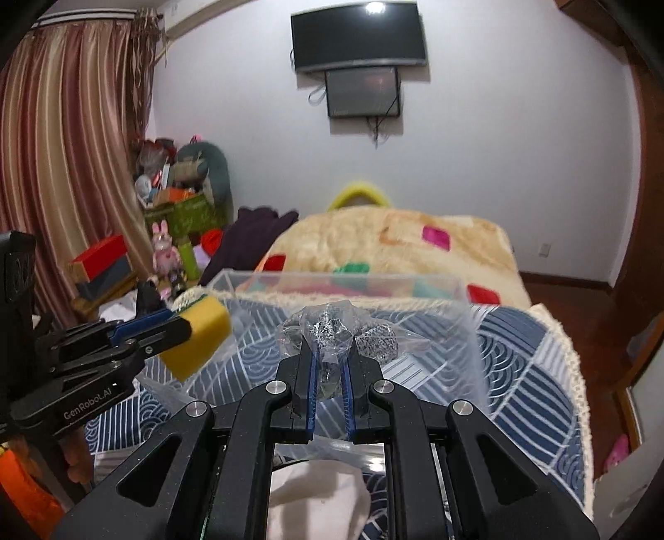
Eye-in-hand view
The depth of the surface at column 133, row 226 is 135 cm.
From the camera's viewpoint, the farther of the surface at column 133, row 409 and the surface at column 192, row 96 is the surface at column 192, row 96.
The distance from the camera to the surface at column 462, row 218 comes out to 73 cm.
distance from the surface at column 170, row 211 to the surface at column 474, row 131 is roughly 181 cm
The surface at column 474, row 131 appears at a camera distance of 107 cm.
As the crow flies, the surface at column 133, row 226 to the surface at column 192, row 96 is 103 cm.
A straight line from the surface at column 462, row 218 to the surface at column 133, row 409 would be 91 cm long.
